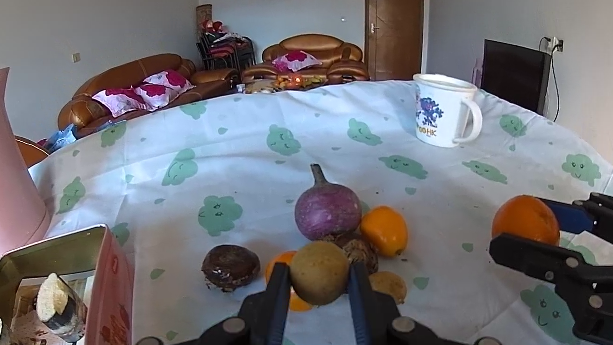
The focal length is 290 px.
[request] Moving the purple turnip and the small brown-yellow fruit at 320,266 only sideways so that one eclipses the other as seen from the camera, which does the eclipsing, the purple turnip or the small brown-yellow fruit at 320,266?
[reply] the small brown-yellow fruit
[request] If this were one lens of a stereo pair, which would show the smaller disparity between left and right images: the small brown-yellow fruit at 320,266 or the purple turnip?
[reply] the purple turnip
